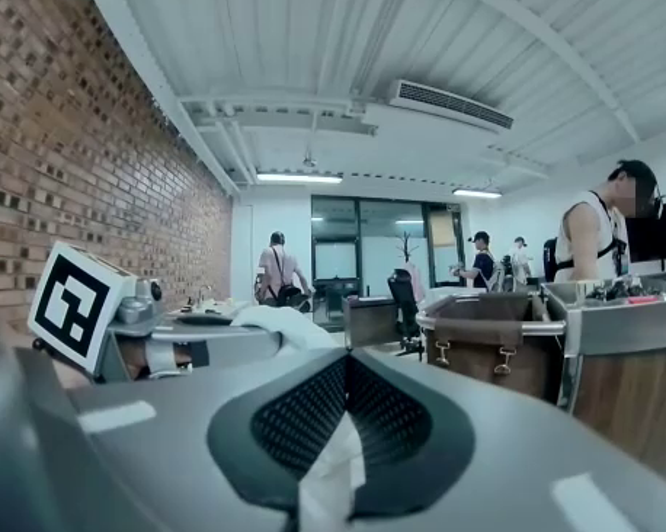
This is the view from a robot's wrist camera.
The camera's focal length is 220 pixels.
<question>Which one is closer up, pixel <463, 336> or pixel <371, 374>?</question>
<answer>Pixel <371, 374>.</answer>
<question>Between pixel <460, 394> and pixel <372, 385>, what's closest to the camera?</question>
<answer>Pixel <460, 394> sits closer.</answer>
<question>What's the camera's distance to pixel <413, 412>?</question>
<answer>Estimated at 6.9 centimetres.</answer>
